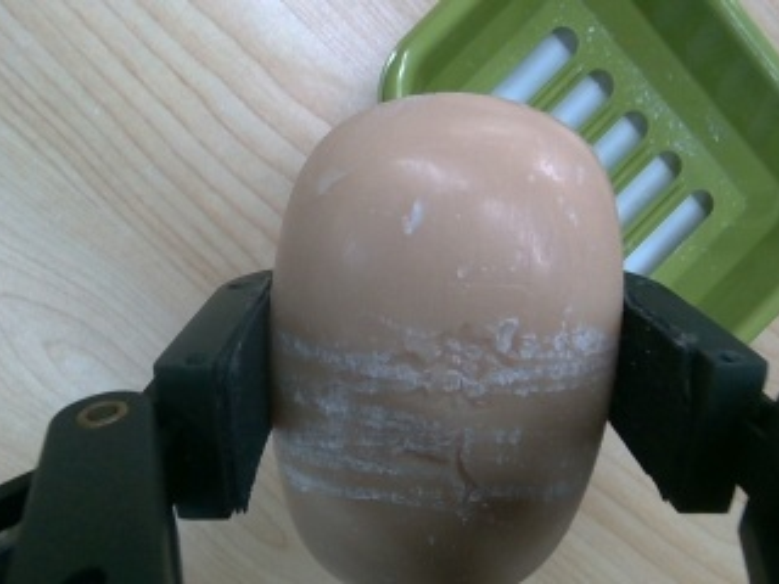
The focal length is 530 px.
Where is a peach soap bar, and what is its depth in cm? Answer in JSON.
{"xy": [451, 317], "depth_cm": 7.4}
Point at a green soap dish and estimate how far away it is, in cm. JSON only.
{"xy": [731, 147], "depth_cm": 16.6}
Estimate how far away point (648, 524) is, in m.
0.194
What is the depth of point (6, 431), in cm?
17.3
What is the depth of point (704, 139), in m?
0.169
